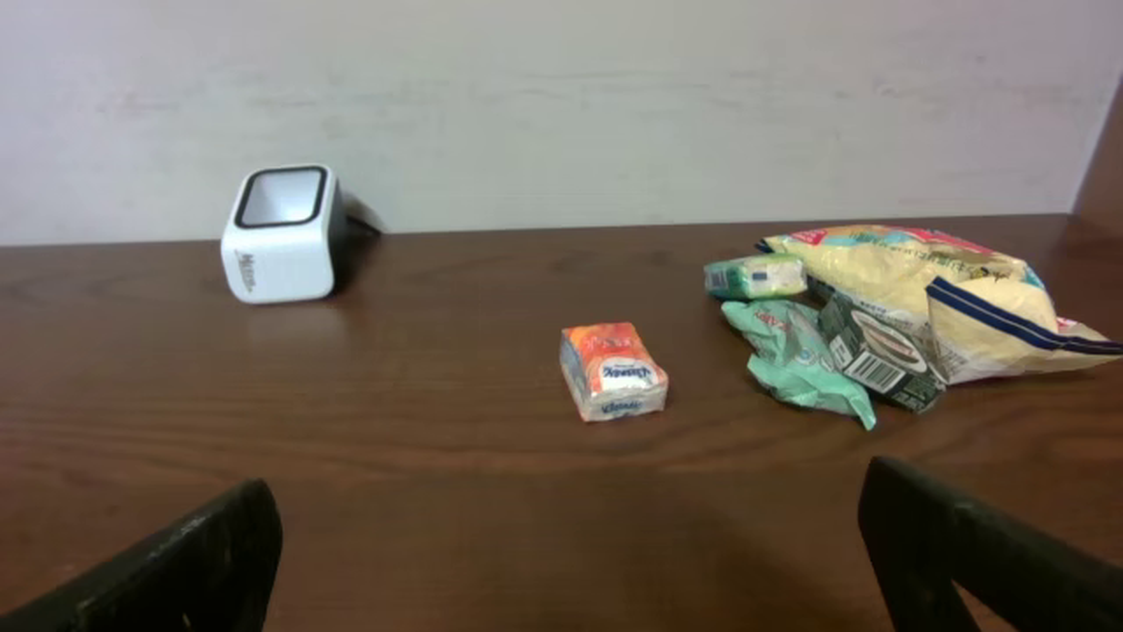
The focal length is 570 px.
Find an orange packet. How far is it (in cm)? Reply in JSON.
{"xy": [613, 373], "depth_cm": 35.4}
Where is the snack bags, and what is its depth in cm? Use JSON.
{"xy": [895, 308], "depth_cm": 39.2}
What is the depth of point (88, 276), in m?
0.563
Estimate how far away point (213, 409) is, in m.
0.380
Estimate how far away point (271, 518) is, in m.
0.091
